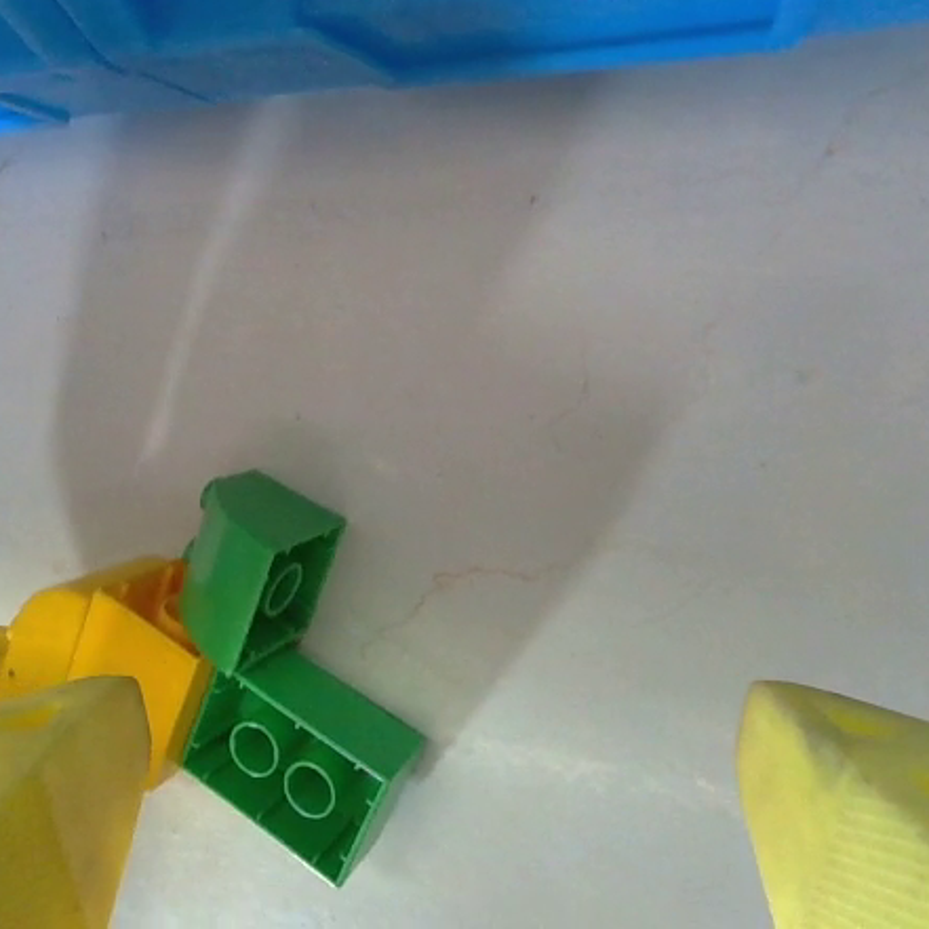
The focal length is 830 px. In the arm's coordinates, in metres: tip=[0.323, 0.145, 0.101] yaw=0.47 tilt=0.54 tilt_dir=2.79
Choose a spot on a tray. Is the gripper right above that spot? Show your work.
Tray: pixel (394, 3)
Where the gripper would land: (597, 552)
Error right in the image ≈ -0.024 m
Error up in the image ≈ 0.096 m
Image right, in the arm's axes = (cos(yaw), sin(yaw)) = (cos(0.47), sin(0.47)) = (0.892, 0.453)
Image up, in the arm's axes = (-sin(yaw), cos(yaw)) = (-0.453, 0.892)
Move = error right × image right + error up × image up = -0.024 × (0.892, 0.453) + 0.096 × (-0.453, 0.892) = (-0.065, 0.075) m
Target = tip + move = (0.323, 0.145) + (-0.065, 0.075) = (0.258, 0.220) m
Length of the move = √((-0.065)² + 0.075²) = 0.099 m
Lined up (within 0.02 m)? 0.099 ≥ 0.02, so no
